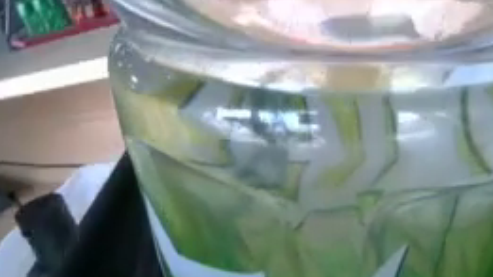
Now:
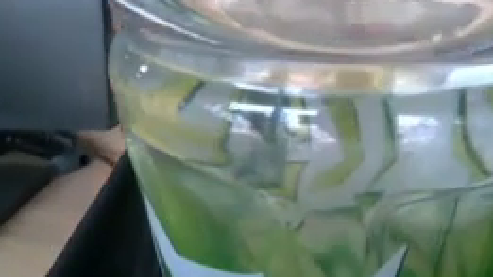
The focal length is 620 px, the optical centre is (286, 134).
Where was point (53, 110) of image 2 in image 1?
out of view
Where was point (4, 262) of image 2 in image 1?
out of view
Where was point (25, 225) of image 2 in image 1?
out of view
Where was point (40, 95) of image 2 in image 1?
out of view
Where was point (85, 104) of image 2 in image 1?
out of view
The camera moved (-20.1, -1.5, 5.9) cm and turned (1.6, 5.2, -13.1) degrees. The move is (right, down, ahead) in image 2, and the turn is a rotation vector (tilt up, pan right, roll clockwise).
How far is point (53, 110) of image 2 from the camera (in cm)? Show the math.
Same point in image 1: out of view, so can't triangulate
Depth ≈ 49.2 cm
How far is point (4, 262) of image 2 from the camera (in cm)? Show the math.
Same point in image 1: out of view, so can't triangulate
Depth ≈ 51.0 cm
